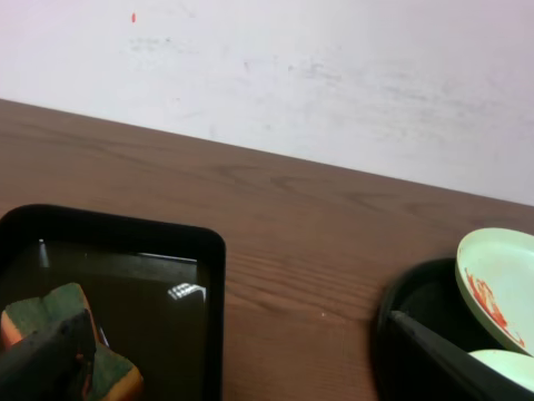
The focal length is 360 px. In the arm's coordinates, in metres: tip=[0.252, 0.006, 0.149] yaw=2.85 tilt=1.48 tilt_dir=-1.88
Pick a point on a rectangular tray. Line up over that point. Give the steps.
Rectangular tray: at (23, 261)
Going straight down, the gripper lands: below the image
Offset right in the image ≈ -0.158 m
Offset up in the image ≈ 0.175 m
Image right, in the arm's axes = (cos(yaw), sin(yaw)) = (cos(2.85), sin(2.85)) = (-0.958, 0.287)
Image up, in the arm's axes = (-sin(yaw), cos(yaw)) = (-0.287, -0.958)
Move = offset right * image right + offset up * image up = -0.158 * (-0.958, 0.287) + 0.175 * (-0.287, -0.958) = (0.101, -0.213) m
Goal = tip + move = (0.252, 0.006) + (0.101, -0.213) = (0.353, -0.207) m
Length of the move = sqrt(0.101^2 + (-0.213)^2) = 0.236 m
Lined up before the move (within 0.02 m)? 0.236 >= 0.02, so no
